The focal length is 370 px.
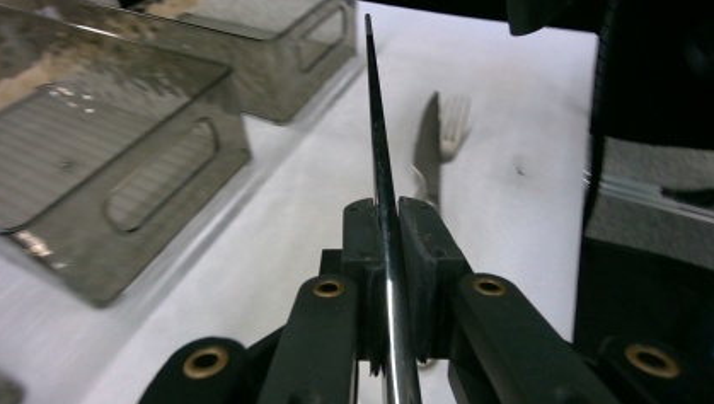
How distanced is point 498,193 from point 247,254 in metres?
0.18

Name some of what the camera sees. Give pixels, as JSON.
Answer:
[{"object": "chopstick", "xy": [380, 159]}]

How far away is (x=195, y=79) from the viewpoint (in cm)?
26.4

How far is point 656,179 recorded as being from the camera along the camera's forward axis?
1.15 metres

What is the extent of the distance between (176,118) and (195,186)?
0.05 m

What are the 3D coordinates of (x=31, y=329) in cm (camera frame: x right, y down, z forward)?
(-18.2, 7.1, 20.4)

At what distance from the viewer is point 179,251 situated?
238mm

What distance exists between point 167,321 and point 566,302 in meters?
0.23

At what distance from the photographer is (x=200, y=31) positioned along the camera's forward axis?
0.942ft

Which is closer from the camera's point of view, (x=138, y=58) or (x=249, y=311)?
(x=249, y=311)

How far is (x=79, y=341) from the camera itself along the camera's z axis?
0.655ft

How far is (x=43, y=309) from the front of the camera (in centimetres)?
21.2

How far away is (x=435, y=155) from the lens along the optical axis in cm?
28.0

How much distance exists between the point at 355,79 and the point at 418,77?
64 mm

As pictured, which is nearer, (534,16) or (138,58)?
(534,16)

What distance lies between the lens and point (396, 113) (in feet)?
1.10

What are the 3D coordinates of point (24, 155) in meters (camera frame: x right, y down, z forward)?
(-0.271, -0.037, 0.298)

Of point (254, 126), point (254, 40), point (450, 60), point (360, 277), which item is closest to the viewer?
point (360, 277)
